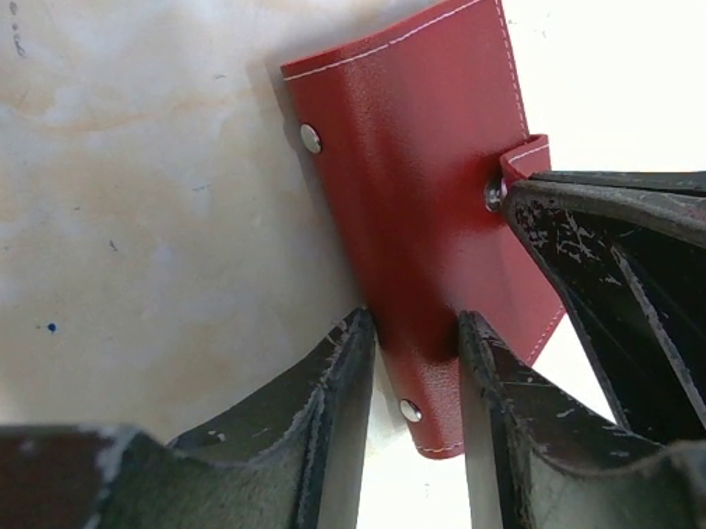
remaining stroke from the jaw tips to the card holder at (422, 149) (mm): 25
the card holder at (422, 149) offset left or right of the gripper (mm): 3 to the right
